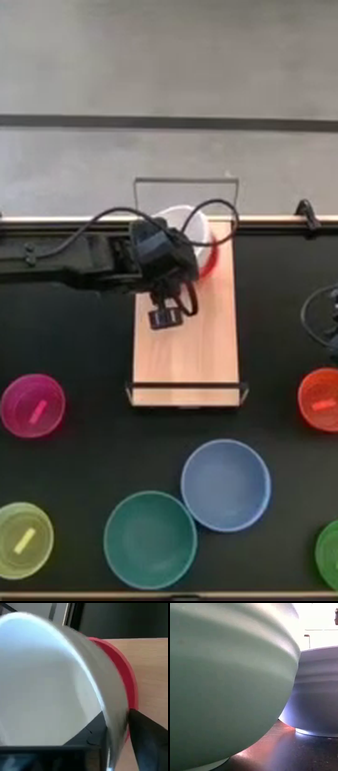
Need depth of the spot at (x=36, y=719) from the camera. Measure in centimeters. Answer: 16.3 centimeters
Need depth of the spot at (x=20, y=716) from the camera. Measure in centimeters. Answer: 16.0 centimeters
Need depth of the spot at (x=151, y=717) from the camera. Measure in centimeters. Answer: 18.9 centimeters
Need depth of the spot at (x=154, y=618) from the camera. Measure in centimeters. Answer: 25.6 centimeters
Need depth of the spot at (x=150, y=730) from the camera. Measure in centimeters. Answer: 6.7 centimeters
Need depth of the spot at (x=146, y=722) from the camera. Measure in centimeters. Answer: 7.6 centimeters
